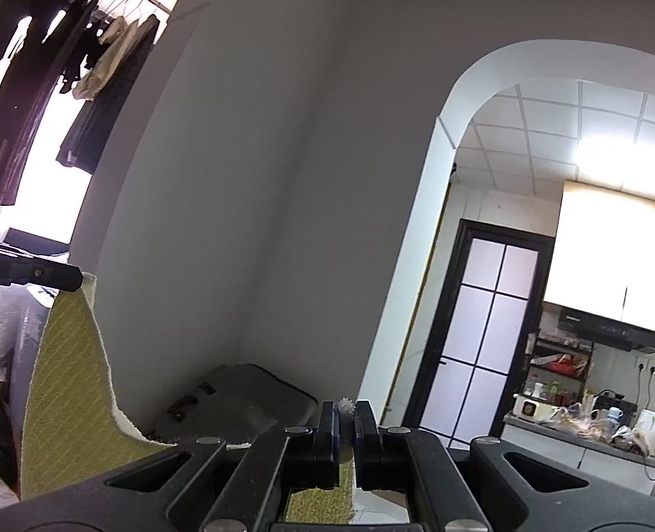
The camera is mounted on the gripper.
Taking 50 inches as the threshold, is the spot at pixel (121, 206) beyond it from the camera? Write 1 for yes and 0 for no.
0

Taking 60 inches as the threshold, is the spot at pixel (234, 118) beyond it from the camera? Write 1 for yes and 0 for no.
0

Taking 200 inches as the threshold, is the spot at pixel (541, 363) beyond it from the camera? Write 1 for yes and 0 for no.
0

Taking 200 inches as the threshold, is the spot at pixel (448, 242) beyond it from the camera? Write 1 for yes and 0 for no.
0

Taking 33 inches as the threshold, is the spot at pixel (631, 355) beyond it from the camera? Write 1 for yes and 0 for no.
1

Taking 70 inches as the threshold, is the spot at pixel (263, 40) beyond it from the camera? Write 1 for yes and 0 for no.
0

